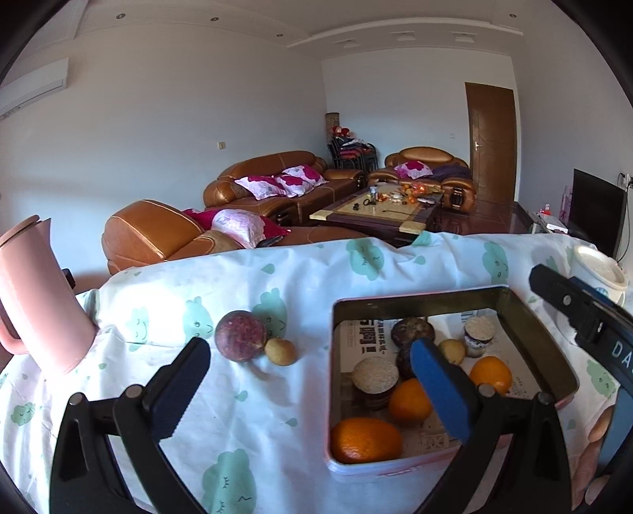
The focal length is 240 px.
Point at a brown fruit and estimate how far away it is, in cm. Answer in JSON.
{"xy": [280, 350], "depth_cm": 20.8}
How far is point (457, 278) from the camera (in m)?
0.235
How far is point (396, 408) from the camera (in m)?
0.139
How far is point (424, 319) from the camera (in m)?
0.230
